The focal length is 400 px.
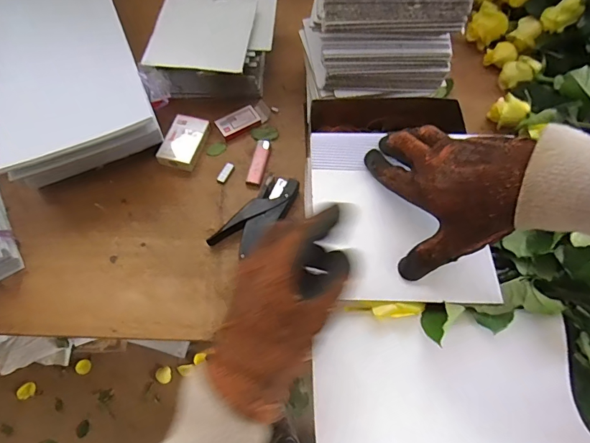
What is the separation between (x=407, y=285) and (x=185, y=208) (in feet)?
1.191

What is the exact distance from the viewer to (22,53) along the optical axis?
0.591 metres

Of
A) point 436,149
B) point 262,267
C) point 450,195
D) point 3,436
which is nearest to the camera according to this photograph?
point 262,267

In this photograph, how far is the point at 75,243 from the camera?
0.558m

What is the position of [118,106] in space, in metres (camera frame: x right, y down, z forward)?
(-0.263, -0.170, 0.579)

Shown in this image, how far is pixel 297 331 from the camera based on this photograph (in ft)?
0.846

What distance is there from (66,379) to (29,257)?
89.8cm

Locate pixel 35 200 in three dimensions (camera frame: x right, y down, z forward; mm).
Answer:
(-402, -33, 597)

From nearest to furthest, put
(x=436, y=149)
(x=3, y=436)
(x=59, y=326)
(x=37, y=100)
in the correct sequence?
(x=436, y=149), (x=59, y=326), (x=37, y=100), (x=3, y=436)

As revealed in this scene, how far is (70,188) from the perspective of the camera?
60.7 cm

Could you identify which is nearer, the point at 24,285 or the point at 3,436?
the point at 24,285

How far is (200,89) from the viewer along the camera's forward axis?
0.671 metres

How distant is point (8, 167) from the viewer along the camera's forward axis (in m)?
0.502

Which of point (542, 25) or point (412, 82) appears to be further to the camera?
point (542, 25)

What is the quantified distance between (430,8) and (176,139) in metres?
0.389

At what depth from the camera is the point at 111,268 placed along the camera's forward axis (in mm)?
544

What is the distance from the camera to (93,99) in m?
0.577

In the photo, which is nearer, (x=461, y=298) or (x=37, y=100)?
(x=461, y=298)

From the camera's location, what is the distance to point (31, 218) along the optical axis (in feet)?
1.908

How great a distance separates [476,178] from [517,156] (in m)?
0.028

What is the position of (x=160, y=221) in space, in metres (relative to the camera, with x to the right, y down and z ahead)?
(-0.200, 0.000, 0.583)

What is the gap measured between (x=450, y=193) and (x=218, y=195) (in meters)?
0.376

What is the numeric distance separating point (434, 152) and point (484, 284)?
0.400 ft
